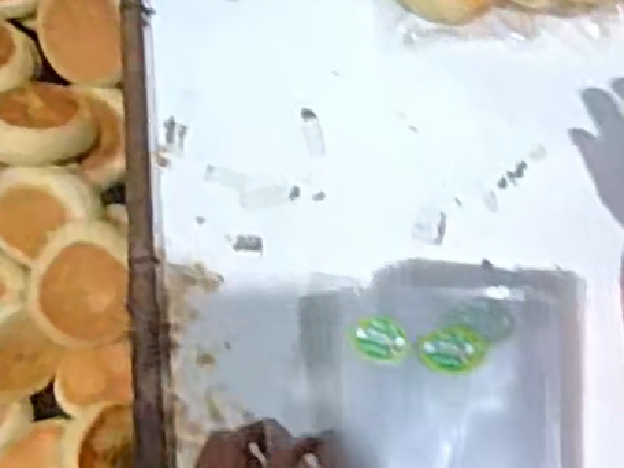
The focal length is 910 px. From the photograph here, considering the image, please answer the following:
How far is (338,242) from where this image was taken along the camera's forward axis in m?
0.68

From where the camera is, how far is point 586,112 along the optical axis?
0.68 m

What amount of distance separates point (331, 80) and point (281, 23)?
0.07m

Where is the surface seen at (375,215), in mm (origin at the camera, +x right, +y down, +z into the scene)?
(48, -14, 681)

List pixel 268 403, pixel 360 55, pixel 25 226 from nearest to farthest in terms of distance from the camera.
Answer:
pixel 268 403 < pixel 360 55 < pixel 25 226

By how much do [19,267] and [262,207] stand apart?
0.777ft

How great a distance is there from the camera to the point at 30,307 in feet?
2.55

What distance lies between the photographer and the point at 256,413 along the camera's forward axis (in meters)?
0.65

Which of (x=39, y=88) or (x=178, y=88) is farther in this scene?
(x=39, y=88)

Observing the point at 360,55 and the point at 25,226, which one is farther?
the point at 25,226

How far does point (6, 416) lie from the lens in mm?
799

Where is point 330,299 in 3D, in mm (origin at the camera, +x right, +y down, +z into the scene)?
(14, 47, 665)

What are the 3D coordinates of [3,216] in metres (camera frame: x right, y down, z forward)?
(-0.256, -0.014, 0.795)

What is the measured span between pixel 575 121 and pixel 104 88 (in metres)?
0.42

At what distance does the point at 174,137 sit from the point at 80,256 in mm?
131

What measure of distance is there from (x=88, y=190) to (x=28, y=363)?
0.16m

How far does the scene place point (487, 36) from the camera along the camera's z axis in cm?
70.8

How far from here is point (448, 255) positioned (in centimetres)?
66.1

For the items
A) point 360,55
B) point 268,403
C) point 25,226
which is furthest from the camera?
point 25,226

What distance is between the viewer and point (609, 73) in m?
0.68

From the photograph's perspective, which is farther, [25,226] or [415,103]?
[25,226]

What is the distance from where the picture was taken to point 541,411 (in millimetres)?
613

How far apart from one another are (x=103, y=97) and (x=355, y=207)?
0.956ft
